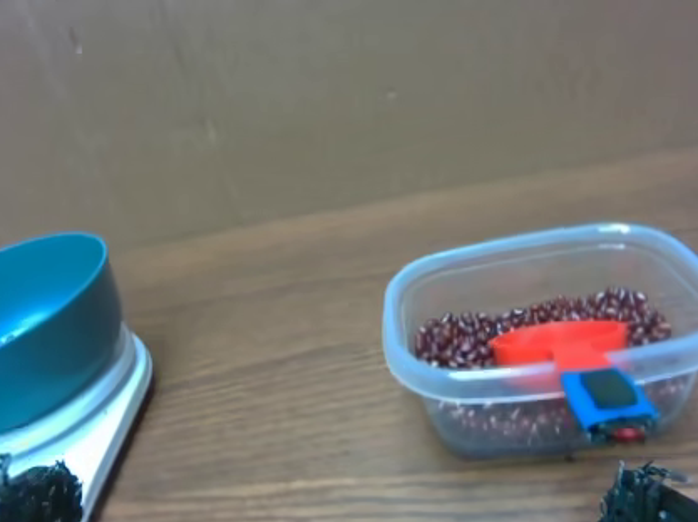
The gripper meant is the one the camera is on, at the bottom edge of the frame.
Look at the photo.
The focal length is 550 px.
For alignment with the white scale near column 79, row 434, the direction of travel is left.
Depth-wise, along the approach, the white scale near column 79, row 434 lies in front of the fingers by 0.20 m.
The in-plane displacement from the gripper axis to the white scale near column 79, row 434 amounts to 0.17 m left and 0.15 m down.
